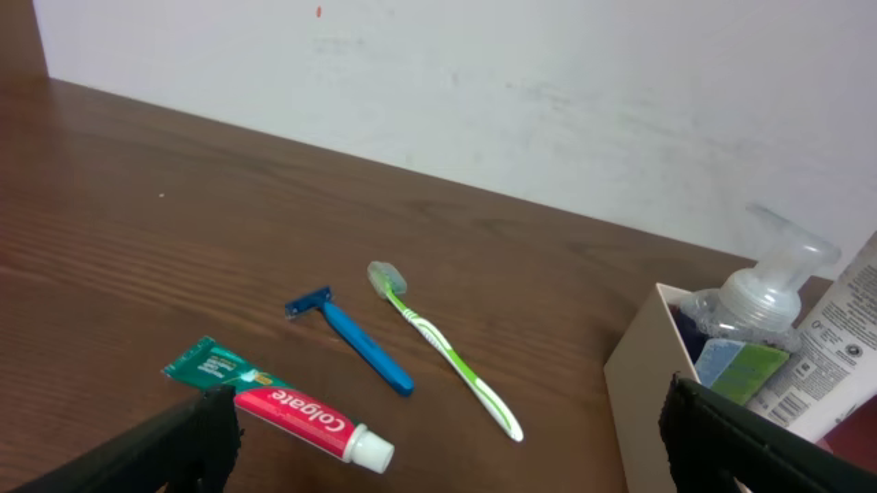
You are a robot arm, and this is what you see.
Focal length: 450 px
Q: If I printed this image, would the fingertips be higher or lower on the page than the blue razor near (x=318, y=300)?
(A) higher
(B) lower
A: B
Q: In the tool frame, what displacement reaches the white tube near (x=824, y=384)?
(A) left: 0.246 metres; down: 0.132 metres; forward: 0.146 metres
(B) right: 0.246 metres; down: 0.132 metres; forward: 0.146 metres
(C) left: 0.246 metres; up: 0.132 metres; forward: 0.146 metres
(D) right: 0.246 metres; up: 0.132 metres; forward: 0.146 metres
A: B
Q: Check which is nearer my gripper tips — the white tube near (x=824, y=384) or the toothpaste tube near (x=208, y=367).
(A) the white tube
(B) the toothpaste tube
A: B
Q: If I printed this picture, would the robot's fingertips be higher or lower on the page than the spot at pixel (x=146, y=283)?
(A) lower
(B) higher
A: A
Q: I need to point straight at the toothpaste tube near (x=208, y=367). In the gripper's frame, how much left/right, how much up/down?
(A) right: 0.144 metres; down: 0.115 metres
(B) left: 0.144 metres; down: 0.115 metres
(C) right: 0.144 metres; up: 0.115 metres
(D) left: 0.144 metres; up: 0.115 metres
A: B
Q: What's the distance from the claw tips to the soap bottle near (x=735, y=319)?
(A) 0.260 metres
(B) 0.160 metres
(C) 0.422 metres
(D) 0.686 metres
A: A
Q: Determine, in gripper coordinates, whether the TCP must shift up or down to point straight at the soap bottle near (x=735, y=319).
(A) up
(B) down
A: B
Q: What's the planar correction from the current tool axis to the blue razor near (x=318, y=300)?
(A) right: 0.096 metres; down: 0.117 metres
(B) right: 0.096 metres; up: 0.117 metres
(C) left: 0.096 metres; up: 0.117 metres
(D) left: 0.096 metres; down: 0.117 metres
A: D
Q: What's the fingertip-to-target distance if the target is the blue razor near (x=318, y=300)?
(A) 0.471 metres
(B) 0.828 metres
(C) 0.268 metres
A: C
